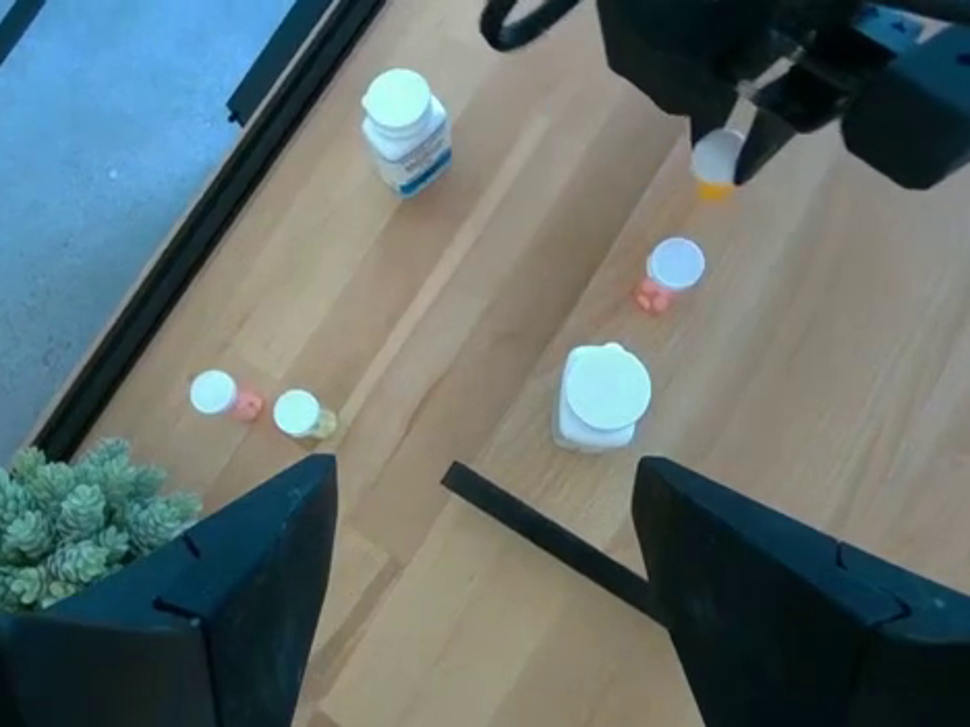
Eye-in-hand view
Measured only along the gripper's pointing direction, how far away from the fingertips is the plant?
about 0.194 m
How much up or down, in end-effector terms, separates the jaws' aim from the small white-capped bottle at pixel 407,125?
0.062 m up
lateral delta fingertips to the small white-capped bottle at pixel 407,125
0.022 m to the left
What is the fingertip distance to the white cap at pixel 610,386?
about 0.218 m
Would a 0.7 m advance of the TCP along its approach vector fall short of the small white-capped bottle at pixel 407,125?
no
